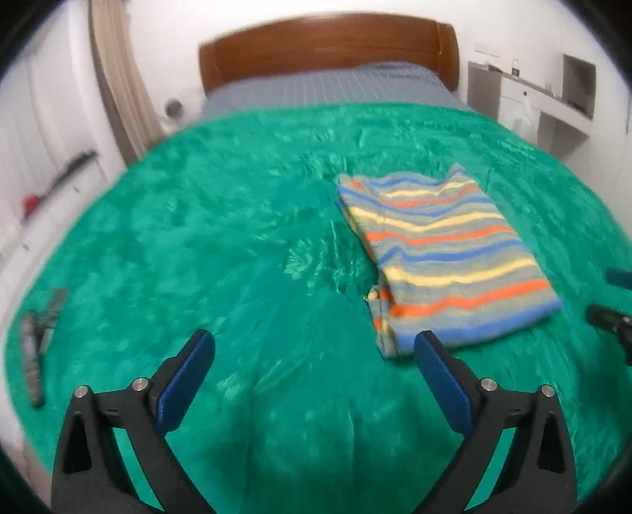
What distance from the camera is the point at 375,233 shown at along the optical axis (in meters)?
0.21

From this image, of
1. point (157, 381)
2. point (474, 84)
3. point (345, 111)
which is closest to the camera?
point (157, 381)

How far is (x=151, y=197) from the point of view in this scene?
0.39 meters

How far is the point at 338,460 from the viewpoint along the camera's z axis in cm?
10.9

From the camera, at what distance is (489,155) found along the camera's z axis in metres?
0.38

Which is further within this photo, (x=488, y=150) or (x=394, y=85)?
(x=394, y=85)

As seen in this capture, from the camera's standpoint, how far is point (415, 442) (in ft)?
0.36

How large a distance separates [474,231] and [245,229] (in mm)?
254

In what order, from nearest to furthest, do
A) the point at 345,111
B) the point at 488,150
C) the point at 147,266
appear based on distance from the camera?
the point at 147,266 < the point at 488,150 < the point at 345,111

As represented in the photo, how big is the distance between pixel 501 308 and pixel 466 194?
17.2cm

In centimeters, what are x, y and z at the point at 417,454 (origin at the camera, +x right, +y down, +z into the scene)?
(6.4, 11.9, 10.3)

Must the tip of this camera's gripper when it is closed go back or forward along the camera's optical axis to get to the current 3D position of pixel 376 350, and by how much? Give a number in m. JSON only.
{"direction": "forward", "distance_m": 0.028}

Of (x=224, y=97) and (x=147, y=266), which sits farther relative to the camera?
(x=224, y=97)

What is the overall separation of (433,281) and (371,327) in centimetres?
6.1

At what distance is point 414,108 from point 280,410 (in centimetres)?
91.7

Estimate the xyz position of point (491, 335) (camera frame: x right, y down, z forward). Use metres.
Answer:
(0.131, 0.054, 0.137)

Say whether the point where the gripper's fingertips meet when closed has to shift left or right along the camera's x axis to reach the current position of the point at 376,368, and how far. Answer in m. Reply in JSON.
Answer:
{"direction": "right", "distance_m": 0.043}

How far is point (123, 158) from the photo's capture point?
149.1cm

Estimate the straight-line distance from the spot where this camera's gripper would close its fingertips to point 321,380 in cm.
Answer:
4.9

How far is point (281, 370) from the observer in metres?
0.16

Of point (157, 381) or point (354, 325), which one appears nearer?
point (157, 381)

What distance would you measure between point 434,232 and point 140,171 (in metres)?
0.74

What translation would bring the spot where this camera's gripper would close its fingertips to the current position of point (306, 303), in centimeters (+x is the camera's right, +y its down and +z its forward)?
(-0.5, 0.0, 6.3)

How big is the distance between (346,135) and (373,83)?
907 mm

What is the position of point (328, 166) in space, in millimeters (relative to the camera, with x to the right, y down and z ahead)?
(24, -152, 367)

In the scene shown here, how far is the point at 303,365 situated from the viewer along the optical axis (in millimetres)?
158

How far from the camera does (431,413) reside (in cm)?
12.1
